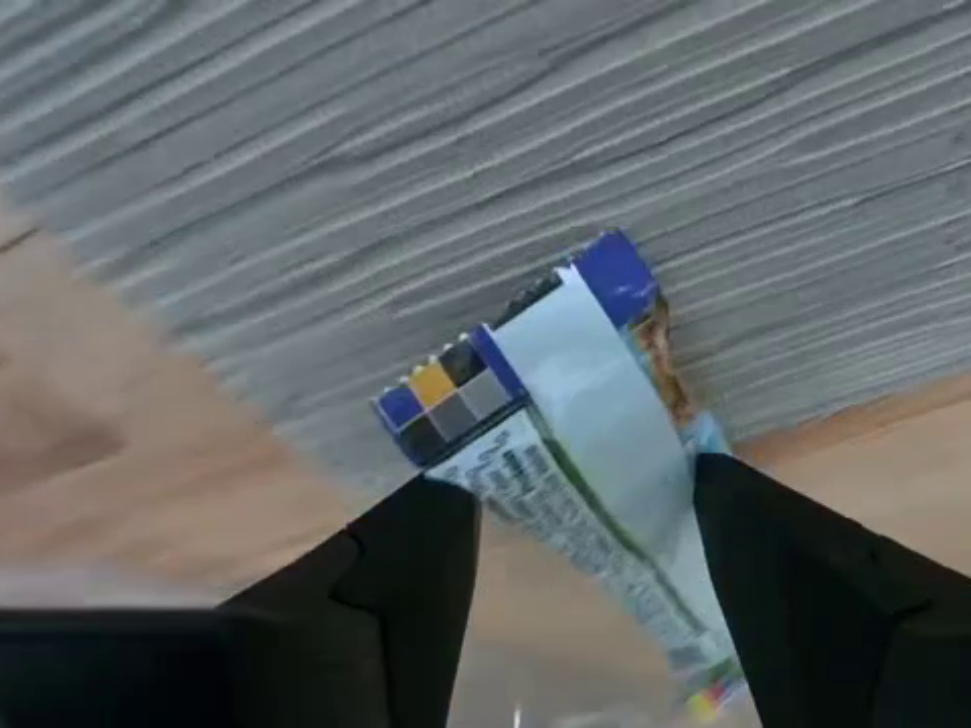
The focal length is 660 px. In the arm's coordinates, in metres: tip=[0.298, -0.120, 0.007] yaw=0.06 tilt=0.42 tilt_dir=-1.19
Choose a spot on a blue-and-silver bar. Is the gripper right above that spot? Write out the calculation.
Blue-and-silver bar: pixel (559, 433)
Spot straight below the gripper: (603, 483)
Error right in the image ≈ -0.009 m
Error up in the image ≈ 0.019 m
Image right, in the arm's axes = (cos(yaw), sin(yaw)) = (cos(0.06), sin(0.06)) = (0.998, 0.060)
Image up, in the arm's axes = (-sin(yaw), cos(yaw)) = (-0.060, 0.998)
Move = error right × image right + error up × image up = -0.009 × (0.998, 0.060) + 0.019 × (-0.060, 0.998) = (-0.010, 0.018) m
New position = tip + move = (0.298, -0.120) + (-0.010, 0.018) = (0.288, -0.102) m
Length of the move = √((-0.010)² + 0.018²) = 0.021 m
Lined up (within 0.02 m)? 0.021 ≥ 0.02, so no
